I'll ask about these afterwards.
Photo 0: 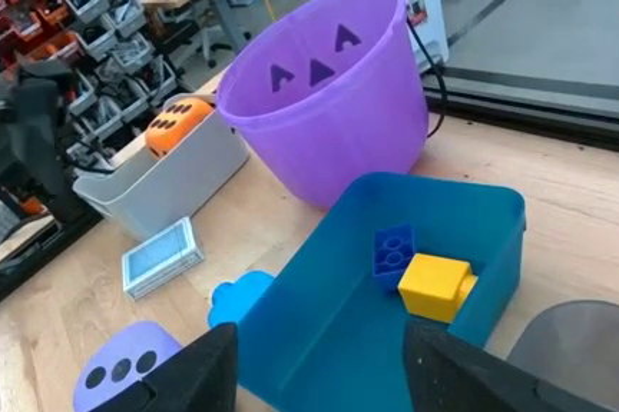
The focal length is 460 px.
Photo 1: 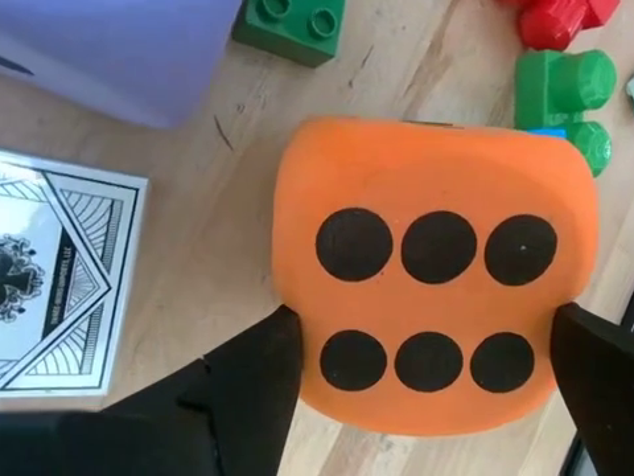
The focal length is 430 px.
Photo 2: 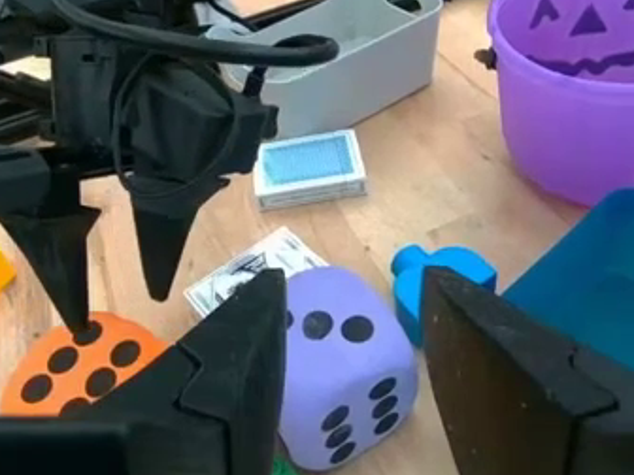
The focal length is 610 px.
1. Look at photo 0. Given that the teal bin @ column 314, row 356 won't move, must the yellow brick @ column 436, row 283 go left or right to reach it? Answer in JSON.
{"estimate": "left"}
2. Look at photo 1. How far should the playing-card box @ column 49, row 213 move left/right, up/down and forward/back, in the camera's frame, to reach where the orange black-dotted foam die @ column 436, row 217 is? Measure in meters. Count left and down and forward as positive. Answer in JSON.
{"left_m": -0.099, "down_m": 0.002, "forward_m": -0.019}
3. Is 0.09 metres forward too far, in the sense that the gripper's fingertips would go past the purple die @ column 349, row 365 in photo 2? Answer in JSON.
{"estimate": false}
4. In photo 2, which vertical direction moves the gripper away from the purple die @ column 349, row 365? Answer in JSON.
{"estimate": "up"}
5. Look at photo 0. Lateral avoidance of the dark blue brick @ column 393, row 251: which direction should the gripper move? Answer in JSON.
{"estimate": "left"}
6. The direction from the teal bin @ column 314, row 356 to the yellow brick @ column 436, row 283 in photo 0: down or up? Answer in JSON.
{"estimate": "up"}
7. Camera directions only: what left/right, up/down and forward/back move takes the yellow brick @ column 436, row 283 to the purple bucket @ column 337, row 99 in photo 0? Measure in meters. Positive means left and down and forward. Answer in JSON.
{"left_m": 0.060, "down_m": -0.131, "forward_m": 0.032}
